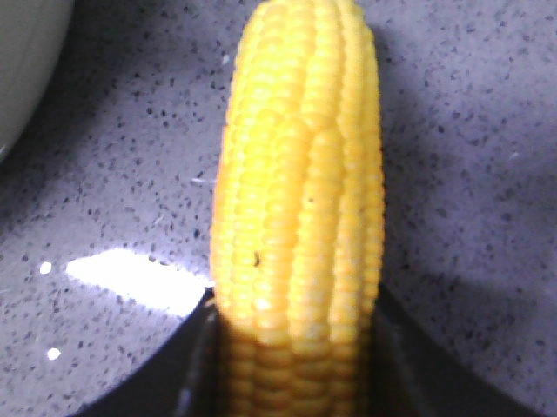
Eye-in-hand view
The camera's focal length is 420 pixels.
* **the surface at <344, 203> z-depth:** 101 millimeters
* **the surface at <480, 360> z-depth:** 133 millimeters
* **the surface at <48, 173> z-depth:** 162 millimeters
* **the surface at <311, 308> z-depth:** 93 millimeters
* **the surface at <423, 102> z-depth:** 144 millimeters
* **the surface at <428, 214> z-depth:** 140 millimeters
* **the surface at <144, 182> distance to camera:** 156 millimeters
